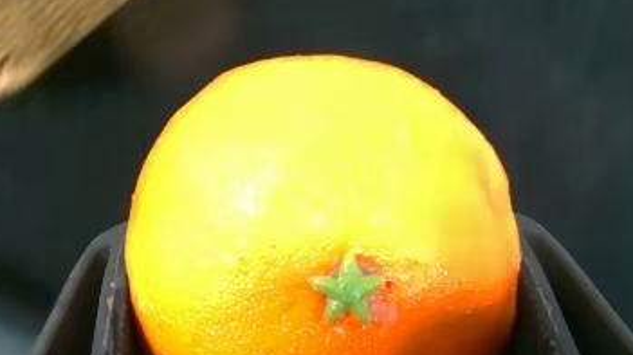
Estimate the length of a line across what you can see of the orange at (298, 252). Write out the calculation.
True size ~ 6.4 cm
Edges: (129, 233), (516, 278)
Size in pixels = sqrt((516 - 129)**2 + (278 - 233)**2) = 390 px
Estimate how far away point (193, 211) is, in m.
0.086
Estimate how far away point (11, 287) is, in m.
0.213
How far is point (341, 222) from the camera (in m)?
0.080
